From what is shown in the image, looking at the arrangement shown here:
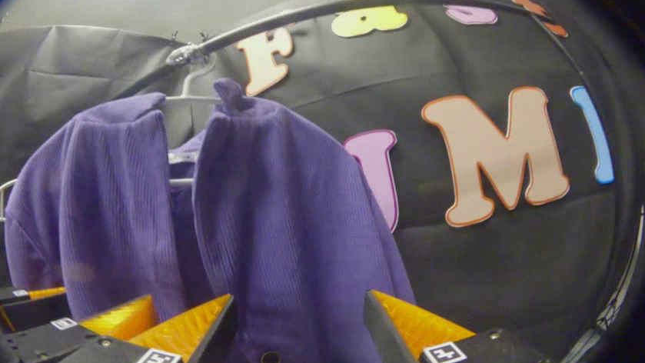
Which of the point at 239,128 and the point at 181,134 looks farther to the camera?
the point at 181,134

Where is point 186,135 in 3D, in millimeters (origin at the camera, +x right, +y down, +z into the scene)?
(-446, -180, 717)

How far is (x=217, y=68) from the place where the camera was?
0.808 metres

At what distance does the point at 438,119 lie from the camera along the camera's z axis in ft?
1.563

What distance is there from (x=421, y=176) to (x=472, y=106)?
0.220 meters

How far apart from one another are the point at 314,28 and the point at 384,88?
379mm

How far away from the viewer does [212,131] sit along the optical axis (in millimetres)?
176

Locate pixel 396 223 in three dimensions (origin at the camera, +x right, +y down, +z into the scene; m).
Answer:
(0.167, 0.104, 0.528)

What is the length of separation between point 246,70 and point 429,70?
584 millimetres

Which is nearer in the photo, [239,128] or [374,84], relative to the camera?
[239,128]

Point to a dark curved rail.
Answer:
[342,8]

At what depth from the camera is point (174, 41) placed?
0.812m

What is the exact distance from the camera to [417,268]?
0.501 m

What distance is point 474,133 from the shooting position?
0.449 m

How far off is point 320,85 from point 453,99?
0.345 meters

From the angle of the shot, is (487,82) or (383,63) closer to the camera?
(487,82)

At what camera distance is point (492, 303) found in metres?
0.415

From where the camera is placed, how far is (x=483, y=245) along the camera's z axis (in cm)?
44.6
